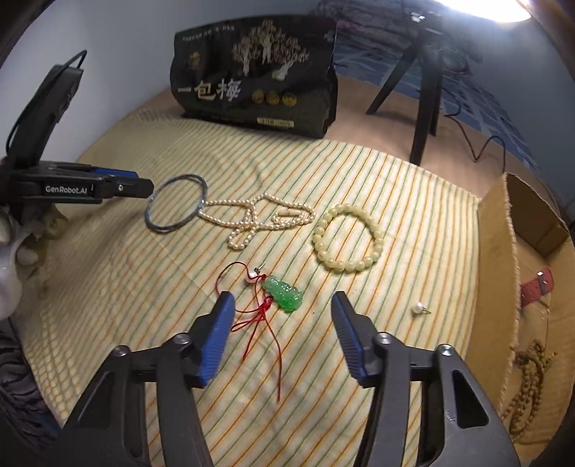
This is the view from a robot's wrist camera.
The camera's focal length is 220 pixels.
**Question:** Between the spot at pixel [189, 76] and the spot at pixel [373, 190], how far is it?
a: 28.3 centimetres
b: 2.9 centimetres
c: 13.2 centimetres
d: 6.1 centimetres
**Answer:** a

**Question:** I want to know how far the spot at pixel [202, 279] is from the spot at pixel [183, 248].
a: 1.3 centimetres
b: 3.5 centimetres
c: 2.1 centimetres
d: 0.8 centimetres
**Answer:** b

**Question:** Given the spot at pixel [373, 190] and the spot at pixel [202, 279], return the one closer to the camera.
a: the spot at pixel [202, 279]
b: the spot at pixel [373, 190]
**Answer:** a

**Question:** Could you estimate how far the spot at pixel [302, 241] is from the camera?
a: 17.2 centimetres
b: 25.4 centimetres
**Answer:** a

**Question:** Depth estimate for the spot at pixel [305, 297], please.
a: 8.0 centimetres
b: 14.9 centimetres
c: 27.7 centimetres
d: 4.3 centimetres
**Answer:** b

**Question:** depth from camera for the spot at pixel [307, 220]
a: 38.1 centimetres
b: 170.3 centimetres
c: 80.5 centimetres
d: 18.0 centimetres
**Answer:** d

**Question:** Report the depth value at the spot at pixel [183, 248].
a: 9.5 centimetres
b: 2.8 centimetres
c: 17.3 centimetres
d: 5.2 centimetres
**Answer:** c

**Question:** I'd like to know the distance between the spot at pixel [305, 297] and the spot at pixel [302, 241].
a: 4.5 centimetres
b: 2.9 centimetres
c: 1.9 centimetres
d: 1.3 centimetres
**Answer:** a

